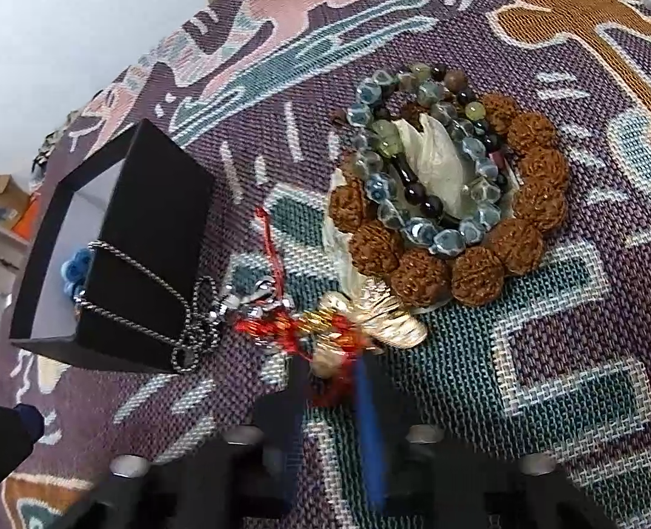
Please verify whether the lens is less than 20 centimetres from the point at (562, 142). yep
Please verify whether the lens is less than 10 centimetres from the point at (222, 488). yep
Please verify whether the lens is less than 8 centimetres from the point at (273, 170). nope
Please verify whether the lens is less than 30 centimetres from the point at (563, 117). yep
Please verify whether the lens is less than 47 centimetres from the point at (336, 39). yep
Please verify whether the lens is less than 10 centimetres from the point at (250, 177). nope
